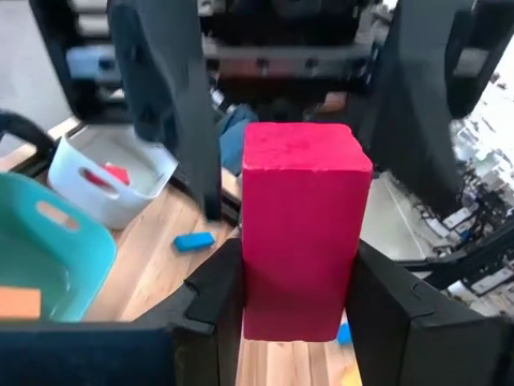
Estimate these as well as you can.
Compared to 6 cm, is the red block wider? Write 1 for yes and 0 for no. Answer: 0
Give the true size of the red block along its longest axis. Measure in centimetres. Answer: 6.5 cm
Please report the distance between the lens and the red block. Measure in centimetres. Answer: 8.5 cm
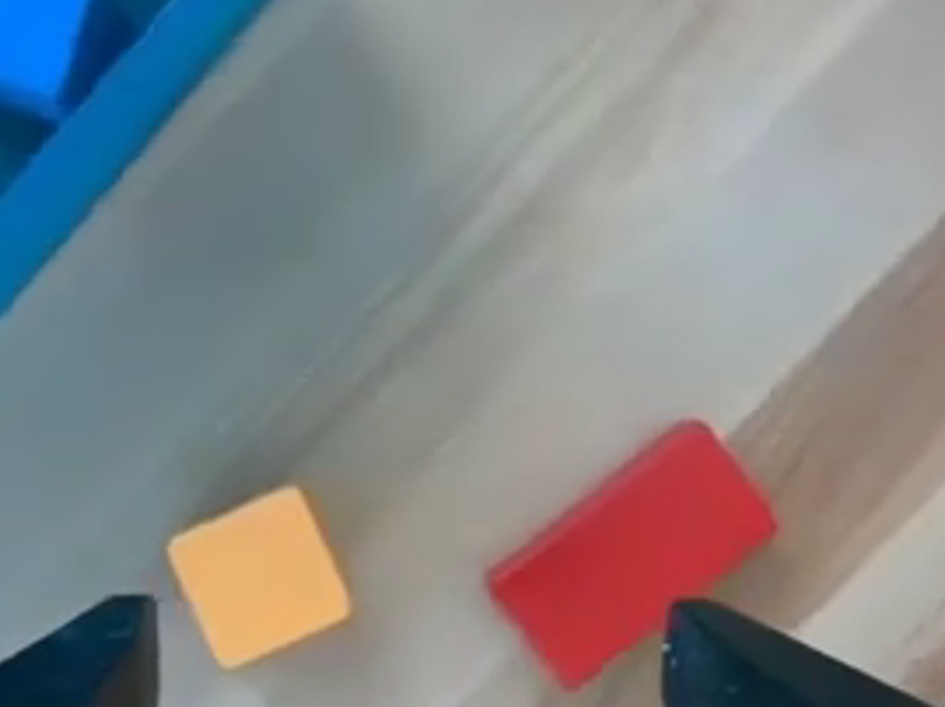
Compared to 1 cm, is the orange cube wider? Write 1 for yes and 0 for no. Answer: 1
Please report the distance between the lens and the orange cube. Measure in centimetres. Answer: 23.1 cm
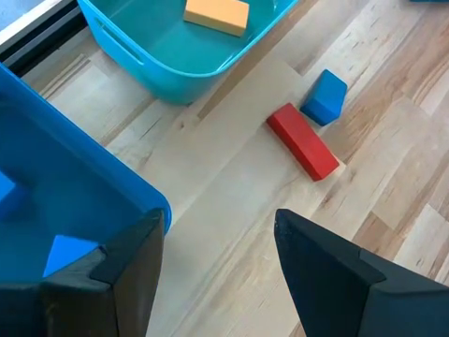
Compared to 1.9 cm, is the blue cube wider? Write 1 for yes and 0 for no. Answer: 1
Please report the distance between the lens and the teal bin at x=167, y=69. Measure in centimetres. Answer: 19.8 cm
